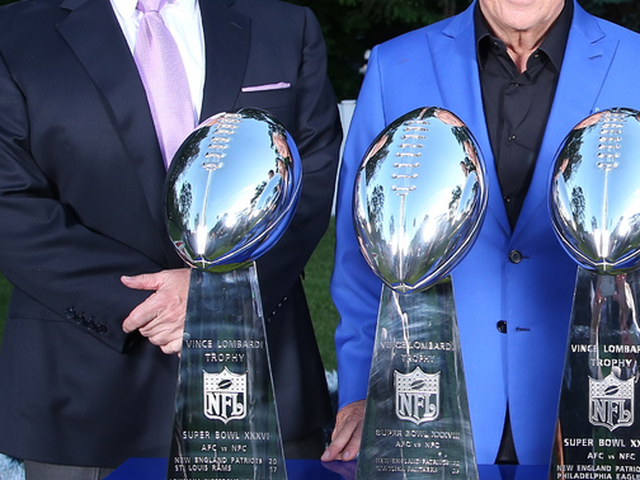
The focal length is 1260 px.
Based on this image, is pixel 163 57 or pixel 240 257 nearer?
pixel 240 257

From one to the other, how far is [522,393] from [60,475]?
924mm

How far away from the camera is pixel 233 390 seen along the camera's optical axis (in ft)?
5.78

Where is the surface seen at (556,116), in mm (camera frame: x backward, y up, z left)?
(-2261, 226, -430)

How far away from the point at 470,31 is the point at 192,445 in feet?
3.31

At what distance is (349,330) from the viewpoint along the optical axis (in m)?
2.32

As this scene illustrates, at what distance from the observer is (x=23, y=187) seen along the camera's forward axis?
2485 mm

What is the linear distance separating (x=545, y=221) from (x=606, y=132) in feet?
2.04

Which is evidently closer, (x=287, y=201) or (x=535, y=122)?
(x=287, y=201)

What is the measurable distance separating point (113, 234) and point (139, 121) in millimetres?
218

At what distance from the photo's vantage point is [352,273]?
2348 millimetres

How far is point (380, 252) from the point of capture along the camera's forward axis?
166 centimetres

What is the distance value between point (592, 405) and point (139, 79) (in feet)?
4.05

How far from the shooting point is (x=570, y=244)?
5.30ft

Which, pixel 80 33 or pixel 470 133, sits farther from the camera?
pixel 80 33

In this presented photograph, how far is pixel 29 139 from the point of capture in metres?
2.51

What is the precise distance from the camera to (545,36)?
2353 millimetres

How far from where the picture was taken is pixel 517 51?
237 centimetres

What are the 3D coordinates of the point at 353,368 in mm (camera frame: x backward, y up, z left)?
(-2313, -232, -65)

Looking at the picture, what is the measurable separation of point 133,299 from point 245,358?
683 millimetres

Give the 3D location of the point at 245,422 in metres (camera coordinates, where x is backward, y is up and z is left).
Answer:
(-1.77, -0.25, 0.09)
